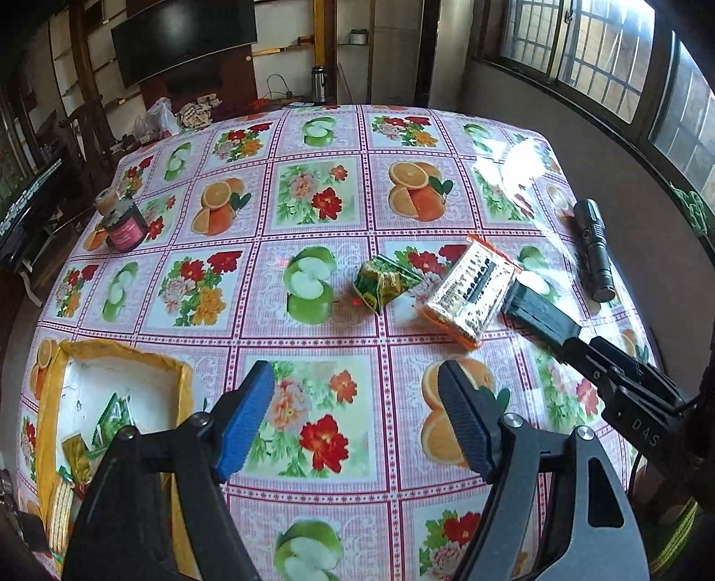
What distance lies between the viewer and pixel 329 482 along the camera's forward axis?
0.156m

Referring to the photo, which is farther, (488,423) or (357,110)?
(357,110)

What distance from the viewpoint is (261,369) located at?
10.5cm

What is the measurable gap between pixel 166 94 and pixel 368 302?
2606mm

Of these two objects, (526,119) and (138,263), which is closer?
(138,263)

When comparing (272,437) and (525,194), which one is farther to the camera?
(525,194)

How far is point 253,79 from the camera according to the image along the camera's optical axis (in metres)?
1.554

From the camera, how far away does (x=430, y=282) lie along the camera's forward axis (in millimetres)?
251

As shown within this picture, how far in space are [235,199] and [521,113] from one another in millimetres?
1550

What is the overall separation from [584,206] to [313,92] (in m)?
1.969

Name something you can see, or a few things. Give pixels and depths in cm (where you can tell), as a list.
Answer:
- jar [124, 228]: 24.9 cm
- yellow-rimmed box [48, 388]
- tablecloth [312, 187]: 30.3 cm
- small green packet [384, 287]: 22.0 cm
- orange-edged cracker pack [468, 290]: 22.2 cm
- torch [594, 250]

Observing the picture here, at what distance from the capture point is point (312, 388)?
19.5cm

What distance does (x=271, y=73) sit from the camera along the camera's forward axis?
154.1 cm

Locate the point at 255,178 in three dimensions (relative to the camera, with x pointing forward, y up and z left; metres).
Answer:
(0.313, 0.149, 0.127)

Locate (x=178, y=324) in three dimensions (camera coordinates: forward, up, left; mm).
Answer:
(221, -28, 168)

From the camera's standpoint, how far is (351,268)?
0.256m

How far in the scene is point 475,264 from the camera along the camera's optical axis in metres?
0.239

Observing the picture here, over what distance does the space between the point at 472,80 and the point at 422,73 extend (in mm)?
352
